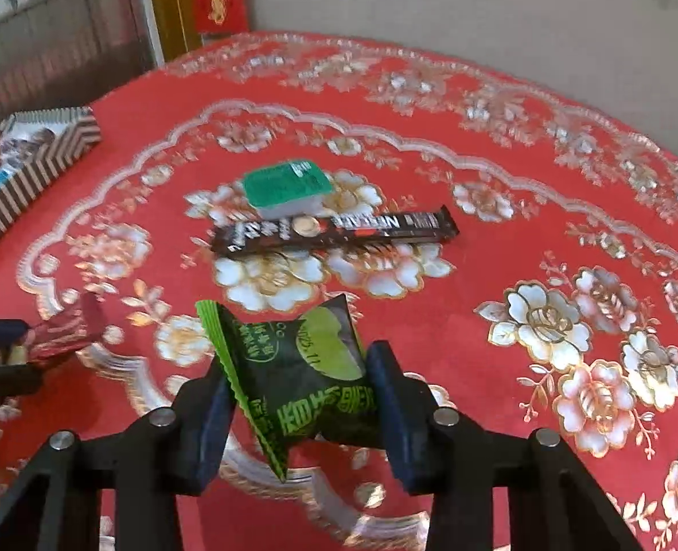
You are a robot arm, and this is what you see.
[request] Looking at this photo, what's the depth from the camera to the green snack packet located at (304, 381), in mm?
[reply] around 94 mm
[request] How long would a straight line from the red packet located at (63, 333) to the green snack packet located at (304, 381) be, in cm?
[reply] around 12.8 cm
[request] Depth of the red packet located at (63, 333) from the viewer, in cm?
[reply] around 13.0 cm
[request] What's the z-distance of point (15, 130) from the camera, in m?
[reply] around 0.311 m
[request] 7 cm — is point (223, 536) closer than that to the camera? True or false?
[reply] false
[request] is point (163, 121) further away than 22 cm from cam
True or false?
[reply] true
